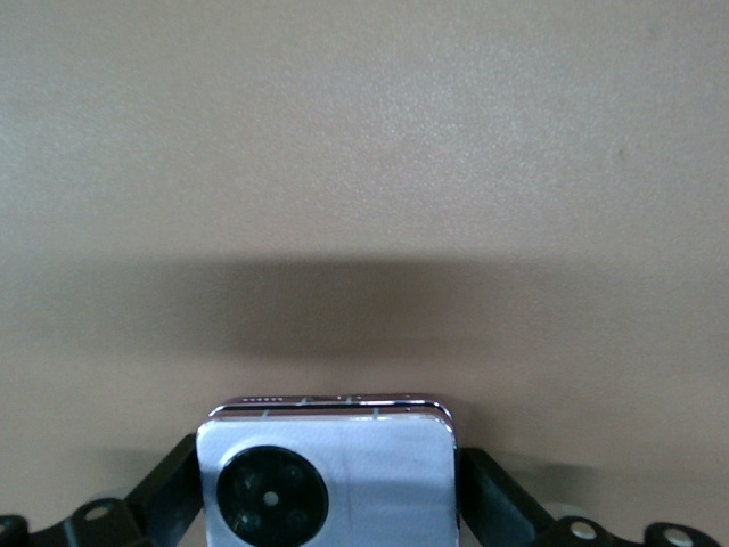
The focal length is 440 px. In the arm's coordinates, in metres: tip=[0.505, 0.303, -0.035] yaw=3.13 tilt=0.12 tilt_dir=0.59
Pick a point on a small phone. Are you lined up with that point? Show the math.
Small phone: at (340, 470)
Where the gripper would land: (340, 445)
Offset right in the picture ≈ 0.007 m
Offset up in the picture ≈ 0.015 m (as if seen from straight overhead; perspective puts the point's pixel below the landing spot)
Picture right, in the arm's axes = (cos(yaw), sin(yaw)) = (cos(3.13), sin(3.13)) = (-1.000, 0.012)
Picture up, in the arm's axes = (-sin(yaw), cos(yaw)) = (-0.012, -1.000)
Move = offset right × picture right + offset up × picture up = 0.007 × (-1.000, 0.012) + 0.015 × (-0.012, -1.000) = (-0.007, -0.015) m
Goal = tip + move = (0.505, 0.303) + (-0.007, -0.015) = (0.498, 0.288) m
Length of the move = √((-0.007)² + (-0.015)²) = 0.017 m
Lined up (within 0.02 m)? 0.017 < 0.02, so yes
